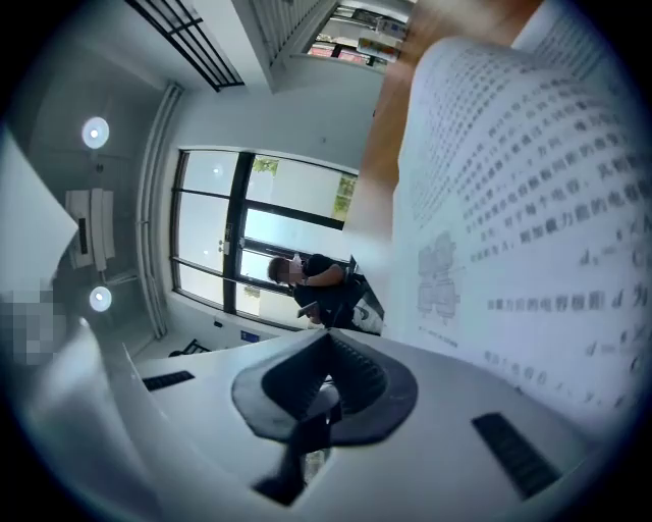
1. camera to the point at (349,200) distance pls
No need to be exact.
Around 9ft.
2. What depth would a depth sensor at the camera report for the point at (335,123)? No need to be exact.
I'd say 7ft.
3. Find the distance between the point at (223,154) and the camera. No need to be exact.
The depth is 8ft.
